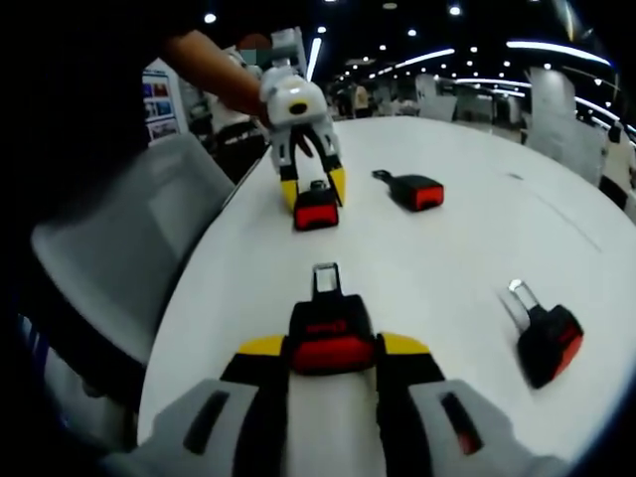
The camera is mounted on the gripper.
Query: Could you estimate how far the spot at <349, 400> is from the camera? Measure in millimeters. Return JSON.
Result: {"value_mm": 96}
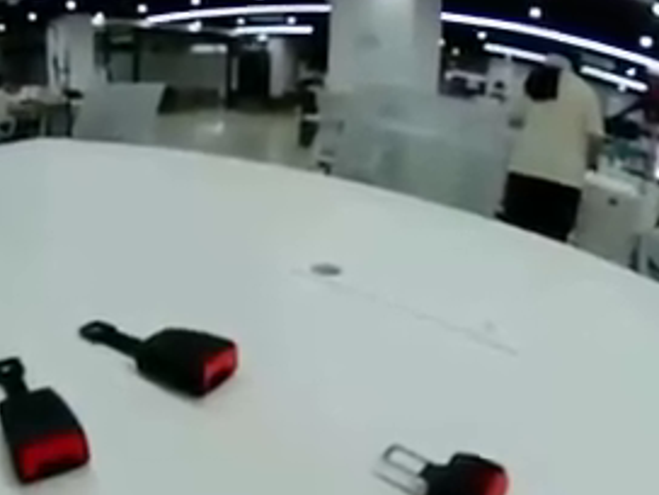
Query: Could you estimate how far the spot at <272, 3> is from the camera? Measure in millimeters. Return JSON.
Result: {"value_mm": 6255}
